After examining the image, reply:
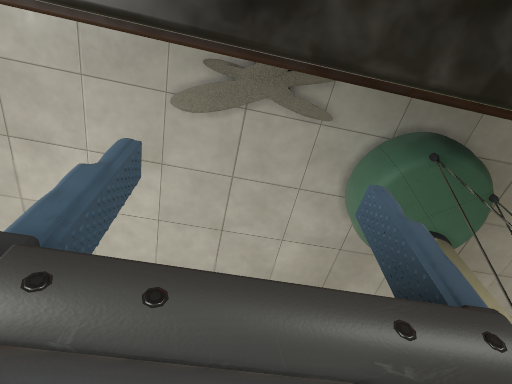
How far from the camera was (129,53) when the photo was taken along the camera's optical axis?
1.064m

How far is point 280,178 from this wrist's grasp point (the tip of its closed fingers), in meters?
1.179

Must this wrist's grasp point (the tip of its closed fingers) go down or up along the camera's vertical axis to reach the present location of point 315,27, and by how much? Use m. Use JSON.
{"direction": "up", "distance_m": 0.137}

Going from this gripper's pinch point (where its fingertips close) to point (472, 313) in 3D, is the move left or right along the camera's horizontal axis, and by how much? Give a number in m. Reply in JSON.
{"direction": "right", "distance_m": 0.050}

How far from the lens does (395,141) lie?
1178mm

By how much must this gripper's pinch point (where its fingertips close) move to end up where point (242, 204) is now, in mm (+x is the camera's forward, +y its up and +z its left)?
(1242, -62, 61)

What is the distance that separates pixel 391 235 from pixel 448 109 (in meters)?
1.293

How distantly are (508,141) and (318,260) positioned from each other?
0.956 metres

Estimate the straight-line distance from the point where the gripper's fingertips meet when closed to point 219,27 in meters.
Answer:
0.181

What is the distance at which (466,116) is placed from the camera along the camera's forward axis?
119.0 centimetres

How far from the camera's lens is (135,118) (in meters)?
1.184

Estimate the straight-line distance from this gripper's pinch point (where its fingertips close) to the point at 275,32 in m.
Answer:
0.178

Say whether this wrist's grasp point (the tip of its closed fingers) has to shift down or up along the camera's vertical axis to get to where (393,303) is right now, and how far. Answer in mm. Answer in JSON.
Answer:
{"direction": "down", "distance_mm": 31}

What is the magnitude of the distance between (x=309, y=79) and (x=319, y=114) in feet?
0.431

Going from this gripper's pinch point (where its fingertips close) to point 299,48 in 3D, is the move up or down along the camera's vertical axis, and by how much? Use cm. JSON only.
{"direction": "up", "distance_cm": 12.3}

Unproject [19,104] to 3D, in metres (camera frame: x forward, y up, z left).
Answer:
(1.152, 0.328, 0.888)

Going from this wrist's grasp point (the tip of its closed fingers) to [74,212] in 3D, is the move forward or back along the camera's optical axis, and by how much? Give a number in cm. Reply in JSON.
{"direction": "back", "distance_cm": 6.1}

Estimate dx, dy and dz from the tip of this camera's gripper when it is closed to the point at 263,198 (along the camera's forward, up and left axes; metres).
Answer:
(1.226, -0.035, -0.034)

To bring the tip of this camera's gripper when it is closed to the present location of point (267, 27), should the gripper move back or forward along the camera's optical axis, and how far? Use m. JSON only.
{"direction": "forward", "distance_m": 0.114}

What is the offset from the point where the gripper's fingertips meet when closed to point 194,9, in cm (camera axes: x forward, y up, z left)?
(10.6, 14.8, 5.2)
